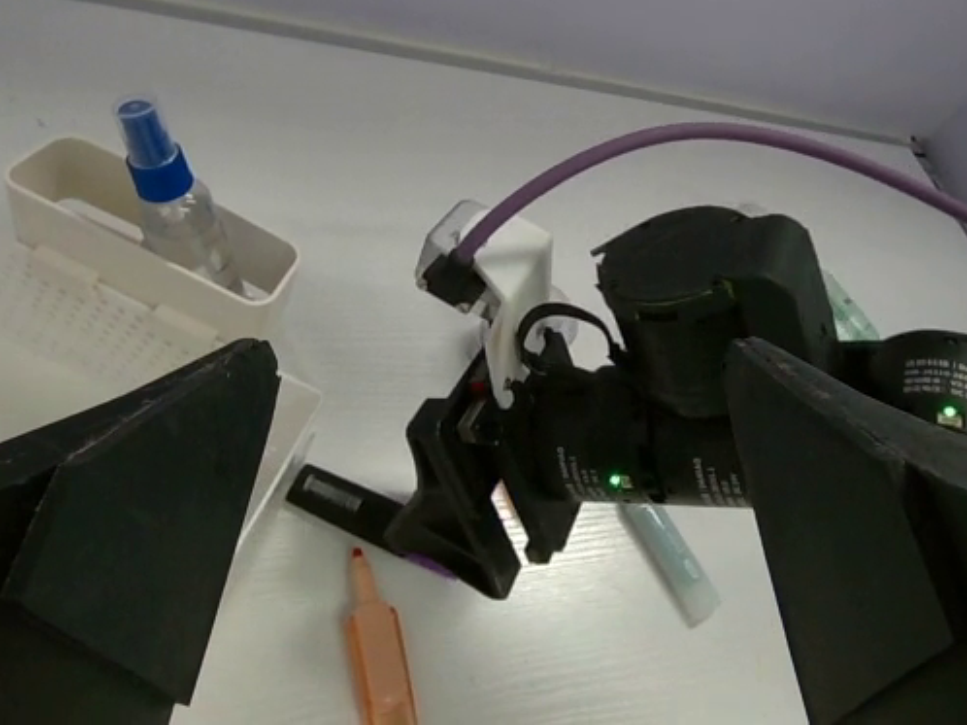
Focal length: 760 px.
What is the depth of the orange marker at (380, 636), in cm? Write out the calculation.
Actual size ≈ 2.6 cm
Endpoints: (349, 643), (400, 633)
Apparent size = √((400 − 349)² + (643 − 633)²) = 52 px
Depth = focal length × actual size ÷ apparent size = 760 × 2.6 ÷ 52 = 38.0 cm
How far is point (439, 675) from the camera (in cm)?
39.2
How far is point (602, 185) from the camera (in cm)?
67.5
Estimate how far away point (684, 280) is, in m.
0.24
